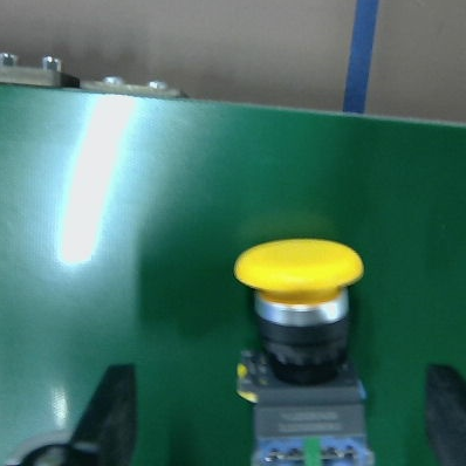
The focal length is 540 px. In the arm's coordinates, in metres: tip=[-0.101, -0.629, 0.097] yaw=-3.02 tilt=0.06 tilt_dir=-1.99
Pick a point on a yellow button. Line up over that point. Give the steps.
Yellow button: at (294, 272)
Going straight down, the gripper lands at: (281, 361)
Offset right in the picture ≈ 0.005 m
Offset up in the picture ≈ 0.029 m
Picture right, in the arm's axes = (cos(yaw), sin(yaw)) = (cos(-3.02), sin(-3.02)) = (-0.993, -0.121)
Picture up, in the arm's axes = (-sin(yaw), cos(yaw)) = (0.121, -0.993)
Move = offset right * picture right + offset up * picture up = 0.005 * (-0.993, -0.121) + 0.029 * (0.121, -0.993) = (-0.001, -0.029) m
Goal = tip + move = (-0.101, -0.629) + (-0.001, -0.029) = (-0.102, -0.658) m
Distance to move = sqrt((-0.001)^2 + (-0.029)^2) = 0.029 m
Lined up already (within 0.02 m)? 0.029 >= 0.02, so no
